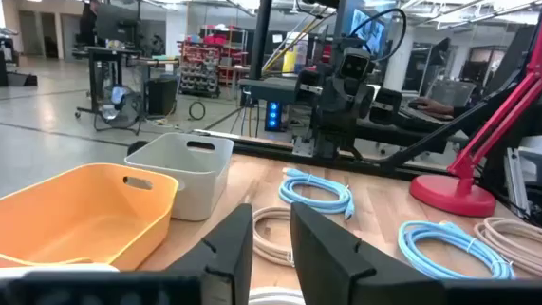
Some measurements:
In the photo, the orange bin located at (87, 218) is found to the left of the gripper.
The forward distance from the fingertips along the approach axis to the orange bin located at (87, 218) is 27.1 centimetres.
